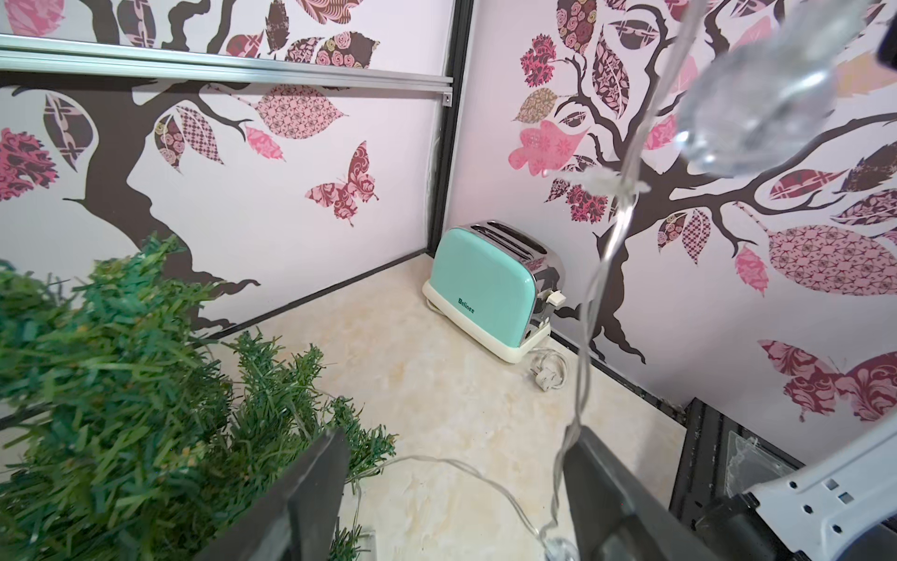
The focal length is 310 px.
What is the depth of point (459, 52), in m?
0.744
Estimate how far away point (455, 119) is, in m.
0.821
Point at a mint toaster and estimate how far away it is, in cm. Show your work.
Position in the image: (496, 277)
Edges: (463, 328), (531, 237)
Apparent size = sqrt((531 - 463)**2 + (328 - 237)**2) = 114 px
Physical size ~ 23.6 cm
Distance from the camera = focal length * physical size / apparent size = 310 * 23.6 / 114 = 64.2 cm
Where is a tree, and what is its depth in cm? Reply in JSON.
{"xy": [608, 71], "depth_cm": 57.3}
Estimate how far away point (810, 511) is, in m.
0.298
